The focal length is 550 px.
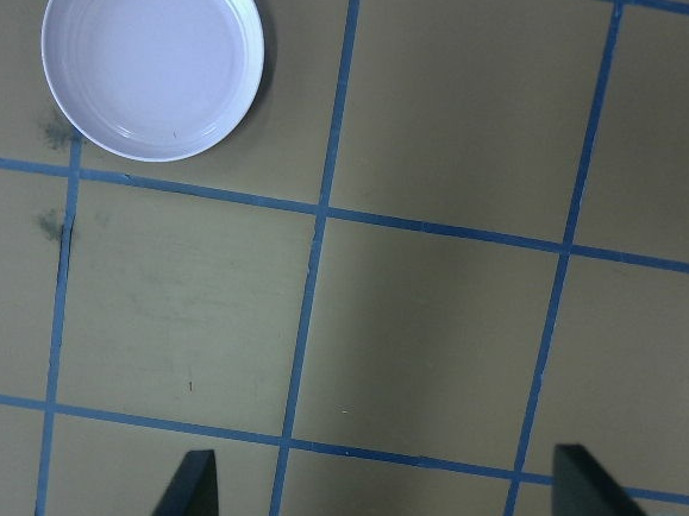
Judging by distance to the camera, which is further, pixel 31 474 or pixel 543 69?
pixel 31 474

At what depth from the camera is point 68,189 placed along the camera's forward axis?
52.8 centimetres

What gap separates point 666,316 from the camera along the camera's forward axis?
0.549 metres

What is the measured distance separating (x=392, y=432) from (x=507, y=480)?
13.1 centimetres

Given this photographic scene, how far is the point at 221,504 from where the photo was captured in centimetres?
56.8

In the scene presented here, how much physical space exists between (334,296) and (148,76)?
0.273m

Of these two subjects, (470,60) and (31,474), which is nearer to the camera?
(470,60)

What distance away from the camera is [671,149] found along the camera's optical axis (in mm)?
529

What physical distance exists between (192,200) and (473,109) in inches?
11.10

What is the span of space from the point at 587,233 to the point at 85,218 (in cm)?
48.8

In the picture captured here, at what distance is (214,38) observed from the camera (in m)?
0.509

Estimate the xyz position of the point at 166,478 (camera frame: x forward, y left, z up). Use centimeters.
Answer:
(56.4, 18.4, -22.7)

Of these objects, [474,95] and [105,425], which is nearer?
[474,95]

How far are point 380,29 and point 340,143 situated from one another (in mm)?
111

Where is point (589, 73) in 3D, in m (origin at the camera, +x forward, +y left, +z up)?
(0.520, -0.231, 0.175)

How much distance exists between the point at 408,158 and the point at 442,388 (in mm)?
231

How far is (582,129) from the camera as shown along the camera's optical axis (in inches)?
20.70

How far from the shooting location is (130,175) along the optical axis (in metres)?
0.527

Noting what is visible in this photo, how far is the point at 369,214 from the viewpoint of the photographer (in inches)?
21.03

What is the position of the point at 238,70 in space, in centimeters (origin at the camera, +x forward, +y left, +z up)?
(51.1, 9.8, 17.4)

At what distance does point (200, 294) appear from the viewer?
542 millimetres
